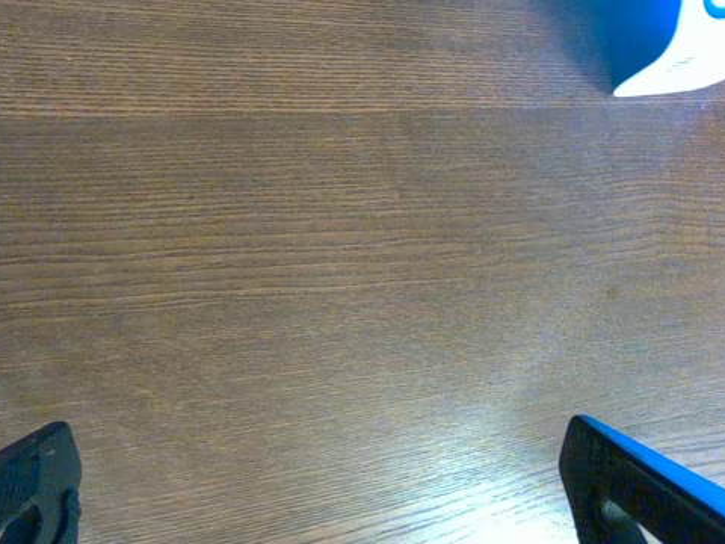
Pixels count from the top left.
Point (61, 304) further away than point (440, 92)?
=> no
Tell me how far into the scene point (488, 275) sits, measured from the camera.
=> 32.0 cm
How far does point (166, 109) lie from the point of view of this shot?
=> 25.8 cm
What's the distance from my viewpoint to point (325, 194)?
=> 28.6 cm
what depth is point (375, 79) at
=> 29.4 cm
